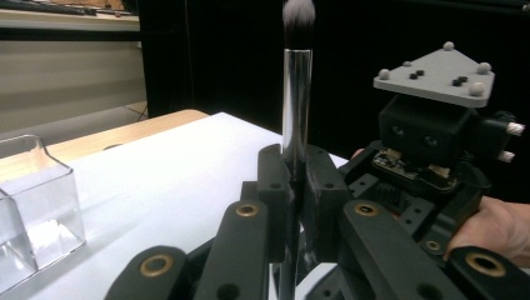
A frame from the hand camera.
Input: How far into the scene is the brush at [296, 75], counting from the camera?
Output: 82mm
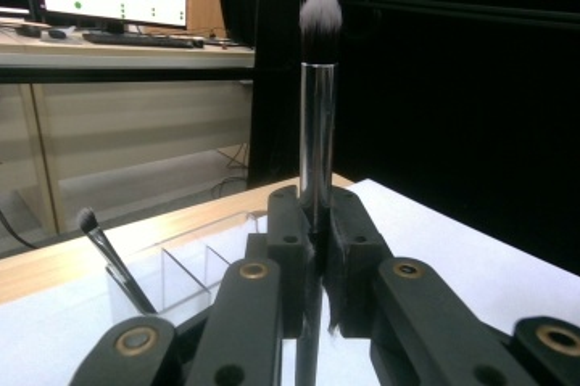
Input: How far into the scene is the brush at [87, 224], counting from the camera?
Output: 215mm
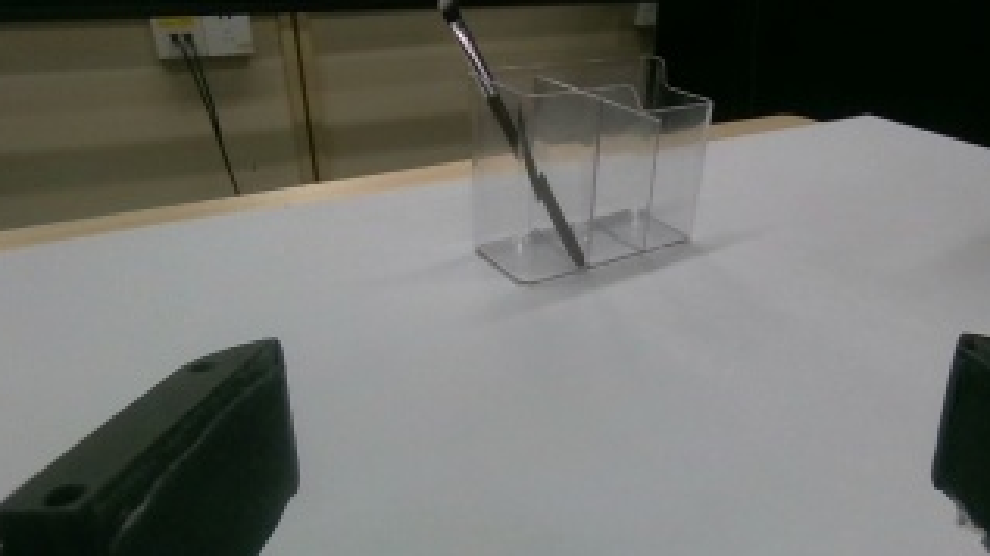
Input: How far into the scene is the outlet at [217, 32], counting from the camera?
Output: 1264mm
